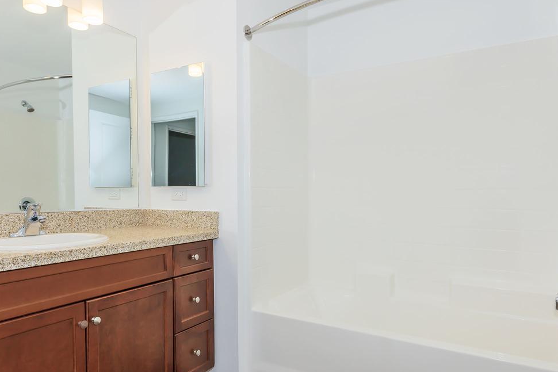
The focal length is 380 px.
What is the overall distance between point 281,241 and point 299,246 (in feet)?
1.01

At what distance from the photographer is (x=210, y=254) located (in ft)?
6.97

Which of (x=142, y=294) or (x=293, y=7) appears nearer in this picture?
(x=142, y=294)

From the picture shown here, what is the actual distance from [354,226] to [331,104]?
0.92 meters

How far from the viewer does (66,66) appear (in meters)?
2.04

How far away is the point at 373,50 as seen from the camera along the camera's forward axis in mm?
2740

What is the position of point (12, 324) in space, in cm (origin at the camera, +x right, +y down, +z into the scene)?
(-89, 46, 120)

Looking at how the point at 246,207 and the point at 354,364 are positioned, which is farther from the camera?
the point at 246,207

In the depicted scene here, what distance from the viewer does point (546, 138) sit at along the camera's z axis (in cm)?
222

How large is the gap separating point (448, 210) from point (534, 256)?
0.51 meters

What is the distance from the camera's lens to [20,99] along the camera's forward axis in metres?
1.84

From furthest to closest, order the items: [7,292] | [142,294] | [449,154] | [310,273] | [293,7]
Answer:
1. [310,273]
2. [449,154]
3. [293,7]
4. [142,294]
5. [7,292]

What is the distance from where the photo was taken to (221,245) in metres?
2.15

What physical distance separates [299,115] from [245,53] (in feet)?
2.47

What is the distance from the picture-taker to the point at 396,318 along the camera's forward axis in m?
2.48

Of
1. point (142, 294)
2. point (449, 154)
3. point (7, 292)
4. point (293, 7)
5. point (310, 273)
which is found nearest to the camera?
point (7, 292)

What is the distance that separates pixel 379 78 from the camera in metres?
2.71

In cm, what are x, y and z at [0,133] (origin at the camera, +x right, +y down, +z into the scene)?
(-134, -25, 175)

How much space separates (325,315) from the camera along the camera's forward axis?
8.56ft

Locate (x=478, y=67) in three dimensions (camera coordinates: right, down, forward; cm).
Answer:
(121, -72, 240)

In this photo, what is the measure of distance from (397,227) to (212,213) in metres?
1.28

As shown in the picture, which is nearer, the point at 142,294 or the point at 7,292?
the point at 7,292

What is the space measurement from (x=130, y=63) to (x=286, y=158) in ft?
3.93
